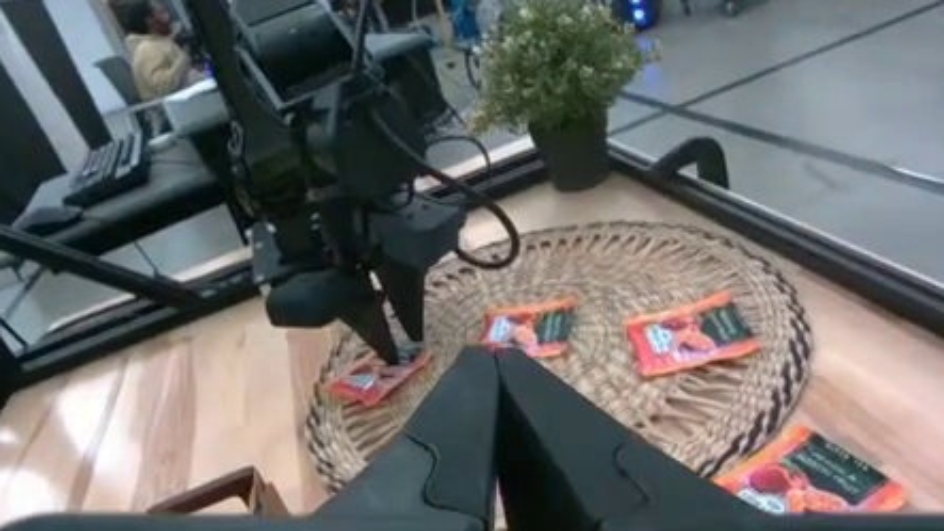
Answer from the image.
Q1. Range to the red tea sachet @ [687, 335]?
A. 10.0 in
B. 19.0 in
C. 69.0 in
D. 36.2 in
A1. B

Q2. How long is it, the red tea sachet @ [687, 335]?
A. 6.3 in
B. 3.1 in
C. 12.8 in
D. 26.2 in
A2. B

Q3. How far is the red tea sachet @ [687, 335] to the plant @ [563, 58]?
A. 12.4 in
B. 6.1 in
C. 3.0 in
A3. A

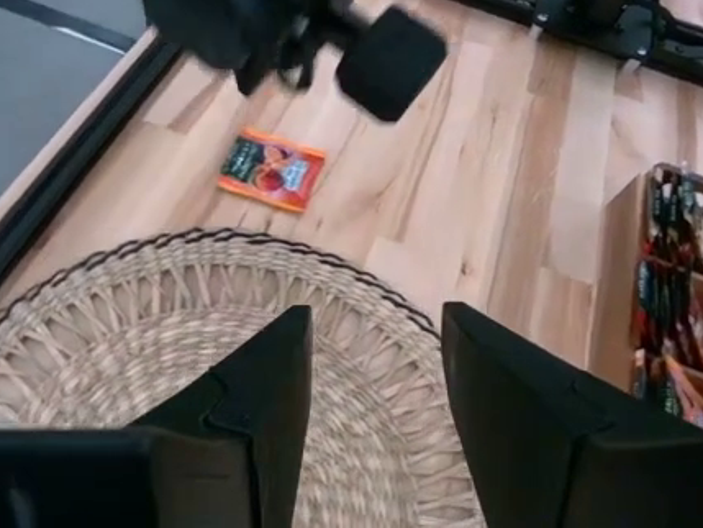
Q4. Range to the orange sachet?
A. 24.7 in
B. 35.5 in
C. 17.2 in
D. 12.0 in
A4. C

